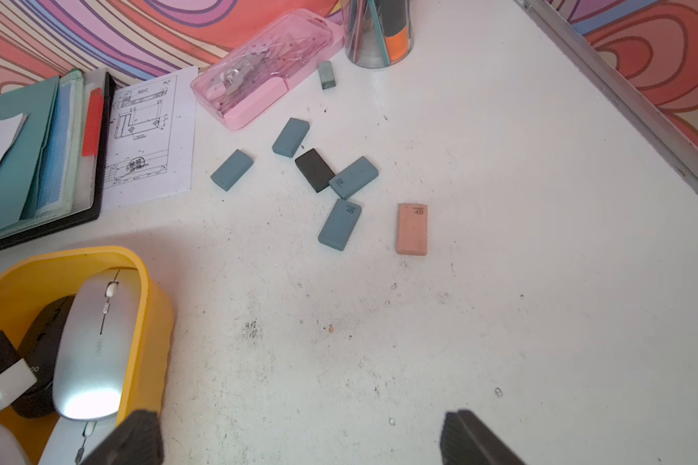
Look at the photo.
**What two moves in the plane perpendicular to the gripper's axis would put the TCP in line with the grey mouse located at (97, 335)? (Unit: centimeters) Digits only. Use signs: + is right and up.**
-16.2, -9.7

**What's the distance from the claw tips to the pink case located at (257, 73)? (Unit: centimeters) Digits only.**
43.8

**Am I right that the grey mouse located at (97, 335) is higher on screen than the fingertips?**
yes

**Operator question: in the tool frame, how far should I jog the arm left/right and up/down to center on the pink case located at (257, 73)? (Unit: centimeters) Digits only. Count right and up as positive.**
-7.1, 5.7

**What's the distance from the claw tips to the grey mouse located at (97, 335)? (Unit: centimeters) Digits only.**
23.6

